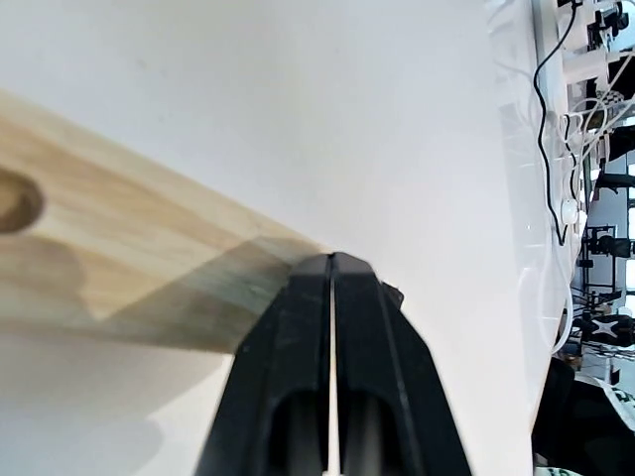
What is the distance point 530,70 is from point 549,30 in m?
0.109

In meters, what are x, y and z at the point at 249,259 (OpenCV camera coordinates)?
(-0.022, 0.002, 0.091)

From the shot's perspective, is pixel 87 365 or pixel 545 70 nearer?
pixel 87 365

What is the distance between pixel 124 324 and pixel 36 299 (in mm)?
18

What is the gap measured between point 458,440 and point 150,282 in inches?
2.90

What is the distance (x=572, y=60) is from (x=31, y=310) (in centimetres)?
73.0

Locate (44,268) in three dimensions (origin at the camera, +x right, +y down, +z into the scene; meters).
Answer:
(-0.060, 0.003, 0.065)

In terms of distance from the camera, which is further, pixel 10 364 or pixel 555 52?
pixel 555 52

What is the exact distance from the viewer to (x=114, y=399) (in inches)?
2.92

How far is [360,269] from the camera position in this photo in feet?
0.266

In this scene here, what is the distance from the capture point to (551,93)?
488 millimetres

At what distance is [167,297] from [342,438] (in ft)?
0.174

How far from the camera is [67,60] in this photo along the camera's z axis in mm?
69

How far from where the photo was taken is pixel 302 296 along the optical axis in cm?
7.1

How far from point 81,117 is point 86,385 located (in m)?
0.063

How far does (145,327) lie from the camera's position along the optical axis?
0.246 ft

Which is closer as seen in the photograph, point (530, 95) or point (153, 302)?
point (153, 302)

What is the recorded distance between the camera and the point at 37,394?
6.6 cm

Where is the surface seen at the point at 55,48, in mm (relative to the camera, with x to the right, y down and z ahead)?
(-61, -47, 67)

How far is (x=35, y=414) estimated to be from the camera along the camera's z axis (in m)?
0.065

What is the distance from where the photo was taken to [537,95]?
0.474 meters
